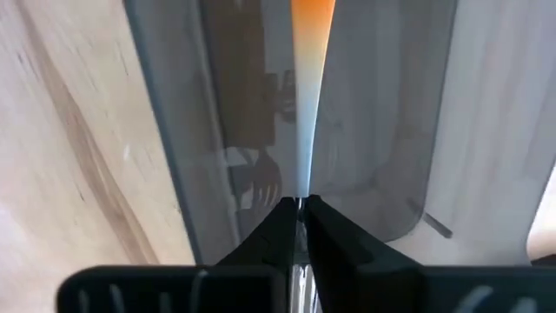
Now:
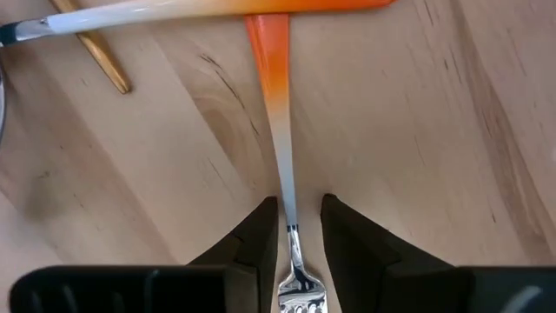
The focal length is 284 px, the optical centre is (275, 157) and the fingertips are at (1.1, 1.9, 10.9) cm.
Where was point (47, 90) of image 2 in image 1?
out of view
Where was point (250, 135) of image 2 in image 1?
out of view
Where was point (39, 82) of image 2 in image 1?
out of view
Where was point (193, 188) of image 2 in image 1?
out of view
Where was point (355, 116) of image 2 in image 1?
out of view
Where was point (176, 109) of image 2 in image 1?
out of view
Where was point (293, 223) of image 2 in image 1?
out of view
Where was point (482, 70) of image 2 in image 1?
[57, 75]
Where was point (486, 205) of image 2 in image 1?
[73, 185]
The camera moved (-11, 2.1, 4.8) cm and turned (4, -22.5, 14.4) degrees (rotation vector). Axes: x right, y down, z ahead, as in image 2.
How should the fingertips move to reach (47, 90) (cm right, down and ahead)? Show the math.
Same point in image 1: out of view, so can't triangulate
Depth by eye ≈ 10.2 cm
Right of the camera = (x - centre x) × depth / focal length = (47 - 275) × 10.2 / 284 = -8.2 cm
Down from the camera = (y - centre y) × depth / focal length = (90 - 157) × 10.2 / 284 = -2.4 cm
From the fingertips = (right, down, depth) - fingertips = (-8.2, -2.4, 10.2) - (1.1, 1.9, 10.9) = (-9.3, -4.3, -0.7) cm
Between the fingers? no
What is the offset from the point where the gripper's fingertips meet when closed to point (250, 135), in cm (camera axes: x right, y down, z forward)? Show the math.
Same point in image 1: out of view, so can't triangulate
Depth by eye ≈ 10.3 cm
Right of the camera = (x - centre x) × depth / focal length = (250 - 275) × 10.3 / 284 = -0.9 cm
Down from the camera = (y - centre y) × depth / focal length = (135 - 157) × 10.3 / 284 = -0.8 cm
From the fingertips = (right, down, depth) - fingertips = (-0.9, -0.8, 10.3) - (1.1, 1.9, 10.9) = (-2.0, -2.7, -0.6) cm
Between the fingers? no
